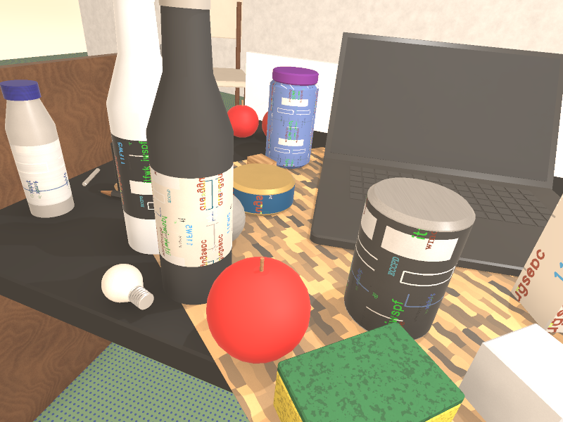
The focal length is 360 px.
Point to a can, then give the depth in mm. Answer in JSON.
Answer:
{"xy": [406, 253], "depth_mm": 237}

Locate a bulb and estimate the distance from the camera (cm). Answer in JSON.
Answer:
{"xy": [126, 286], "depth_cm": 27.6}

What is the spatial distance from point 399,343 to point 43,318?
0.78 m

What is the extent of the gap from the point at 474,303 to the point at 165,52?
1.060 ft

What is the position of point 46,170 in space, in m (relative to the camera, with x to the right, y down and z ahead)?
(-0.240, -0.041, 0.366)

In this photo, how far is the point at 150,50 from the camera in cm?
27.6

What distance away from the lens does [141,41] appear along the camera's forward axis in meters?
0.27

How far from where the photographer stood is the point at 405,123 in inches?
22.46

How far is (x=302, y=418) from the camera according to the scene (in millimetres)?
183

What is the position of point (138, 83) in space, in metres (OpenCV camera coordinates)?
(-0.110, -0.098, 0.276)

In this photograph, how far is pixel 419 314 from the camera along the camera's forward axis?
0.26 metres

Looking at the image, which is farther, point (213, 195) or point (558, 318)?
point (558, 318)

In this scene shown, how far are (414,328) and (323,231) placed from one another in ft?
0.48

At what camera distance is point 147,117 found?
0.28m

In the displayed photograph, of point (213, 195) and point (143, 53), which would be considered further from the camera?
point (143, 53)

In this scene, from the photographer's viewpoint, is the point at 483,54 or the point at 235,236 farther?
the point at 483,54

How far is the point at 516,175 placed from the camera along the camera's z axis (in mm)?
549

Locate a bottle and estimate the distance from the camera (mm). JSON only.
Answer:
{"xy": [190, 157], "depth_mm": 232}

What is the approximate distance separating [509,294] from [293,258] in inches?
8.18

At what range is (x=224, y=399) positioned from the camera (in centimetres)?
85.8
